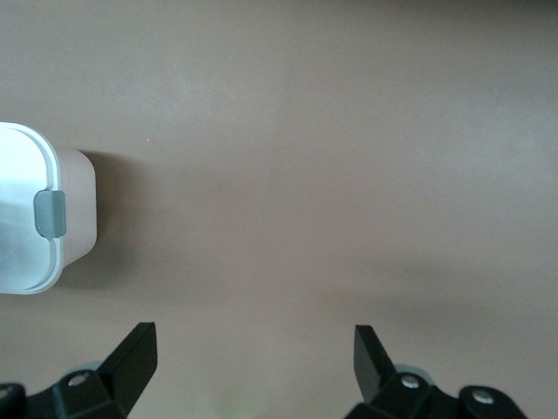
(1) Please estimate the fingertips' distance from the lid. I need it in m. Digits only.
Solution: 0.445
